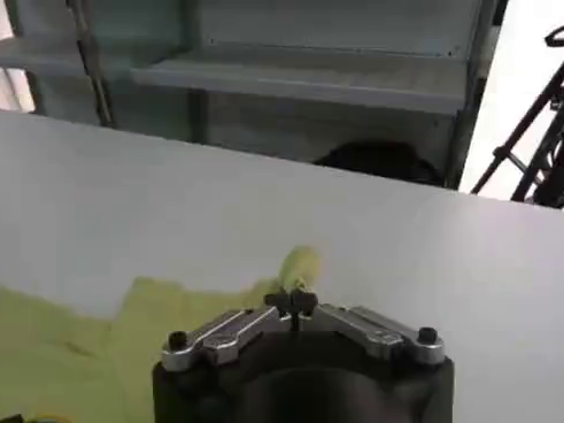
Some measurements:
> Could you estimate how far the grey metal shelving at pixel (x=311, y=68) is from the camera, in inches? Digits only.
40.8
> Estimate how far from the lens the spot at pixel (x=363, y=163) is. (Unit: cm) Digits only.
100.1
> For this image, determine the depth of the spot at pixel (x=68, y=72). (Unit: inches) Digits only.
48.0
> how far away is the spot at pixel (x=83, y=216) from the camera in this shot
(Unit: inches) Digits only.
13.5
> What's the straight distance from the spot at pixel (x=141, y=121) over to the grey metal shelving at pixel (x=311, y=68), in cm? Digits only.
88.2
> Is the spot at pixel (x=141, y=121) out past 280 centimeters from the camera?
No.
